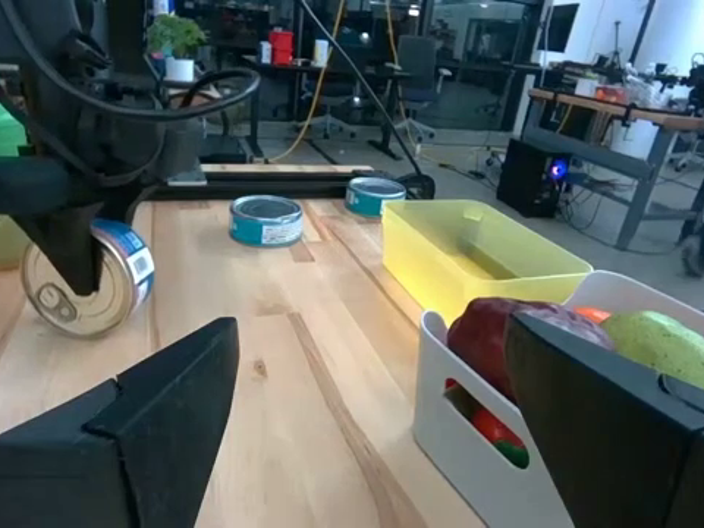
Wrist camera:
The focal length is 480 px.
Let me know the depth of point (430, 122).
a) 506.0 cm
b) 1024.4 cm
a
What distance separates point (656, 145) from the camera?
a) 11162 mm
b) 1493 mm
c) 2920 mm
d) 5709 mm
c
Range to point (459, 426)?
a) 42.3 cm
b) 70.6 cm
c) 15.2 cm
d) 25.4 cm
d
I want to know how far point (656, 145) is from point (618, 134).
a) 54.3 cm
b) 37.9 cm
a
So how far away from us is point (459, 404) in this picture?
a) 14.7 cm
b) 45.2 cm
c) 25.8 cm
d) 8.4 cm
c
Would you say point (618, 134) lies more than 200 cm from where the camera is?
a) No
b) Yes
b
